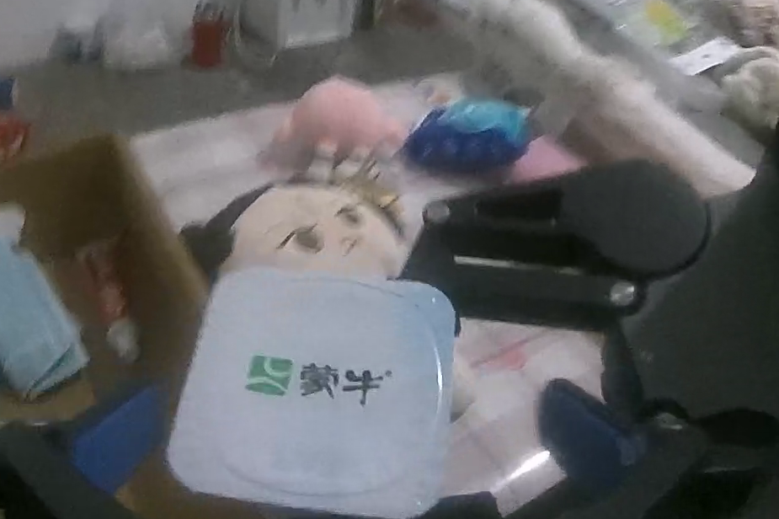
- Reading this photo right to left, which comes first, the pink plush seen at (339, 120) or the blue packet seen at (467, 136)?
A. the blue packet
B. the pink plush
- A.
- If a scanner bar swept this photo starting at its right side, which would it pass over later, the pink plush seen at (339, 120) or the blue packet seen at (467, 136)?
A. the blue packet
B. the pink plush
- B.
